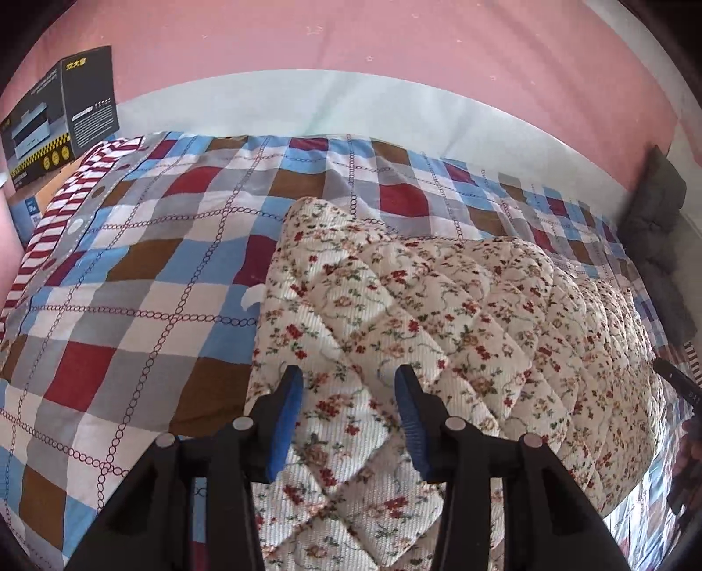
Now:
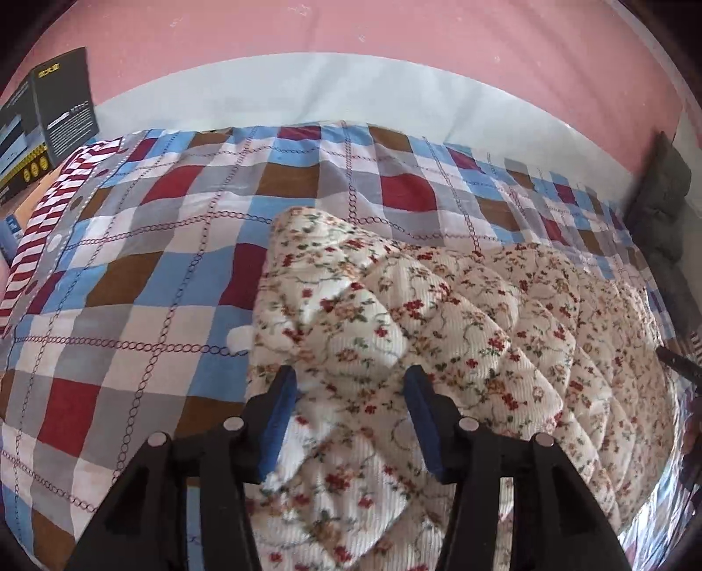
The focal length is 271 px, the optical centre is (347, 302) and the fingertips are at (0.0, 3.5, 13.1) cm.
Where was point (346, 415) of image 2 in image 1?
[340, 352]
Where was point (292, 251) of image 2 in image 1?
[302, 230]
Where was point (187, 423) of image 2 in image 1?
[196, 381]
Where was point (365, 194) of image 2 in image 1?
[365, 200]
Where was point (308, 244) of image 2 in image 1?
[316, 225]
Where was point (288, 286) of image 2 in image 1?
[298, 253]
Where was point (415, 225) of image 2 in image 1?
[408, 228]
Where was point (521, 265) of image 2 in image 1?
[496, 254]
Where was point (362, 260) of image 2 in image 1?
[359, 240]
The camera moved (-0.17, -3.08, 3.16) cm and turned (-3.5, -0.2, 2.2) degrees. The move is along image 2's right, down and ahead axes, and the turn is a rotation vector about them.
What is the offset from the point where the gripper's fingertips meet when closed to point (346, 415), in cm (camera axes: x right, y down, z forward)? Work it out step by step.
Match in image 1: (340, 352)
Lens distortion: small
Without the rotation = (340, 352) rotated by (3.5, 0.2, -2.2) degrees = (343, 335)
Parallax in y = 335 - 415 = -80 px
Pixels from centre = 335 - 302 = 33 px
Depth = (focal length · move down - pixels from centre · move ahead) / parallax = (271 · (-3.08) - 33 · 3.16) / (-80) = (-834.68 - 104.28) / (-80) = -938.96 / (-80) = 11.7 cm
Right of the camera ≈ 0.0 cm
Down from the camera ≈ 5.2 cm
From the fingertips = (right, down, depth) - fingertips = (0.0, 5.2, 11.7) - (0.0, 3.5, 13.1) = (0.0, 1.7, -1.4) cm
Between the fingers? maybe
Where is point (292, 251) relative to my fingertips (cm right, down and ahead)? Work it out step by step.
Match in image 1: (302, 230)
Lens distortion: small
Without the rotation = (302, 230) rotated by (3.5, 0.2, -2.2) degrees = (299, 214)
Parallax in y = 214 - 251 = -37 px
Pixels from centre = 214 - 302 = -88 px
Depth = (focal length · move down - pixels from centre · move ahead) / parallax = (271 · (-3.08) - (-88) · 3.16) / (-37) = (-834.68 - (-278.08)) / (-37) = -556.6 / (-37) = 15.0 cm
Right of the camera = (x - centre x) · depth / focal length = (292 - 347) · 15.0 / 271 = -3.0 cm
Down from the camera = (y - centre y) · depth / focal length = (251 - 302) · 15.0 / 271 = -2.8 cm
From the fingertips = (right, down, depth) - fingertips = (-3.0, -2.8, 15.0) - (0.0, 3.5, 13.1) = (-3.0, -6.3, 1.9) cm
Between the fingers? no
